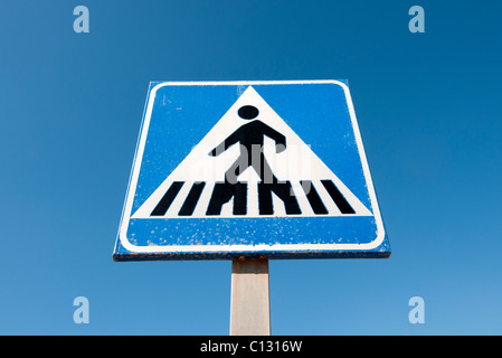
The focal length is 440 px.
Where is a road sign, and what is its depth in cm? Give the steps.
Position in the image: (249, 175)
Opposite edges: (131, 175), (368, 175)
Size in pixels = 368 - 131 = 237 px
Physical size ≈ 58.0 cm
Depth = focal length · physical size / size in pixels = 440 · 58.0 / 237 = 107.7 cm
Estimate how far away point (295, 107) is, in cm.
124.5
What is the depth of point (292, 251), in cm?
95.1
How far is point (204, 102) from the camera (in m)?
1.25
